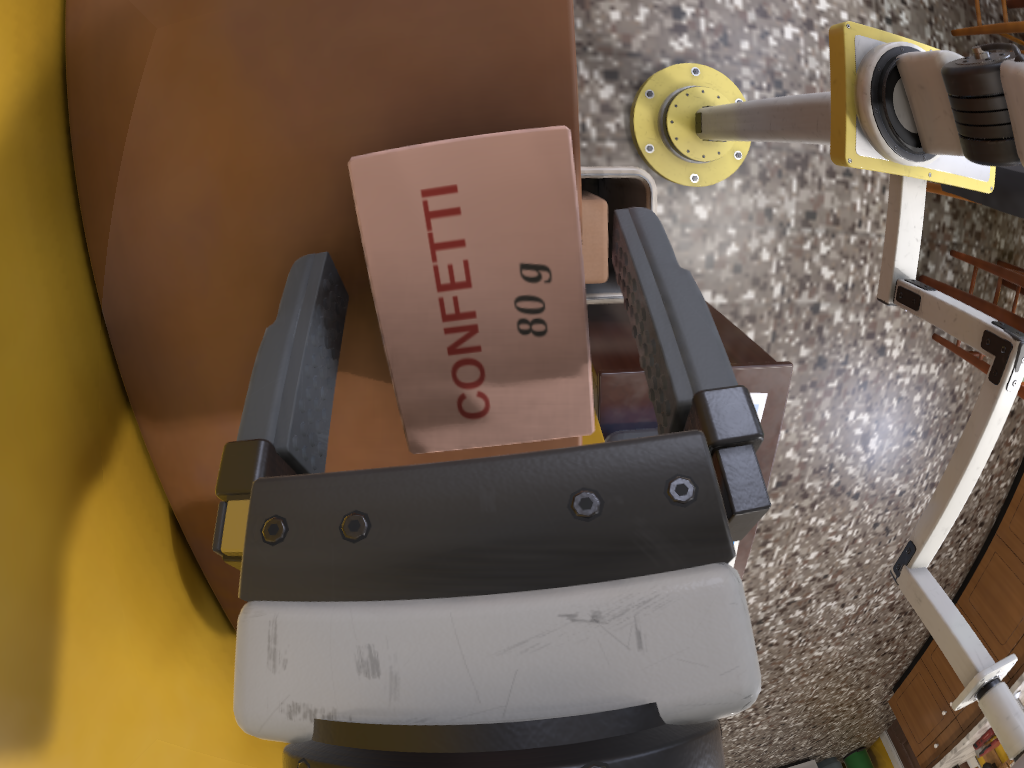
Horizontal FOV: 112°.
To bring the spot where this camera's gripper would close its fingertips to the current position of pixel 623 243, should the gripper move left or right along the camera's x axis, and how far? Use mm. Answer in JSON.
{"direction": "right", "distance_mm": 35}

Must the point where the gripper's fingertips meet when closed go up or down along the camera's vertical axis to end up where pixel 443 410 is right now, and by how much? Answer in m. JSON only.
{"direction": "down", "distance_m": 0.039}

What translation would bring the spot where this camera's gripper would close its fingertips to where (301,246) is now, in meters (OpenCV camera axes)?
(-0.050, -0.006, 0.010)

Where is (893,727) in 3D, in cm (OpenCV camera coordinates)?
(343.1, 308.9, 311.8)

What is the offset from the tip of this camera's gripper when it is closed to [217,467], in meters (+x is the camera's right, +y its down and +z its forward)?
(-0.097, 0.063, 0.042)

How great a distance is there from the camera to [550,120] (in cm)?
12.4

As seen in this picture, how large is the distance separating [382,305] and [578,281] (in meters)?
0.042

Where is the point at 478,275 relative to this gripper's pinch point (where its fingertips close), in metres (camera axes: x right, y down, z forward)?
(0.003, 0.010, -0.020)

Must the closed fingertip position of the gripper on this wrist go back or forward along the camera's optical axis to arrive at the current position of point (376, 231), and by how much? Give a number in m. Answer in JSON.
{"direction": "back", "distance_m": 0.024}

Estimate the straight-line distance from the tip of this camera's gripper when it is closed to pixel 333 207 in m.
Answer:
0.042

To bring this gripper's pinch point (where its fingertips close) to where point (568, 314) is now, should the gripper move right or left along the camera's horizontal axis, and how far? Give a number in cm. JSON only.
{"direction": "right", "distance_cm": 2.2}

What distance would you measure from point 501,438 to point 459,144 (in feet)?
0.217

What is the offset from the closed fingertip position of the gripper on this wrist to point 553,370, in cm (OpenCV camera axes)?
(1.9, 2.9, -1.0)

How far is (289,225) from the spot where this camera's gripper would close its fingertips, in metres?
0.055

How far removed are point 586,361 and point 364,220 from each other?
0.184 feet

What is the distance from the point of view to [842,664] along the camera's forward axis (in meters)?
2.525

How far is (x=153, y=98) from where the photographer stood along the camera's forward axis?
114 millimetres

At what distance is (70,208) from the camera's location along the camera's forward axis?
0.124 metres

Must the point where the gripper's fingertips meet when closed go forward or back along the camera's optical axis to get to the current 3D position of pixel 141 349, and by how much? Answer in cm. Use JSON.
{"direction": "forward", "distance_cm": 2.2}

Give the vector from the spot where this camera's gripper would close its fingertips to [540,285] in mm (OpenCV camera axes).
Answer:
(16, 12, -19)
